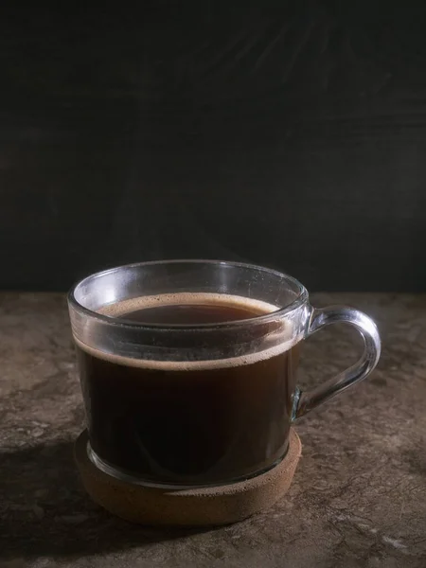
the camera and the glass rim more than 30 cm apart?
yes

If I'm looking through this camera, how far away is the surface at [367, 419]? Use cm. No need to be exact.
~53 cm

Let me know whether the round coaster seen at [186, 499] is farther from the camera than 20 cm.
yes

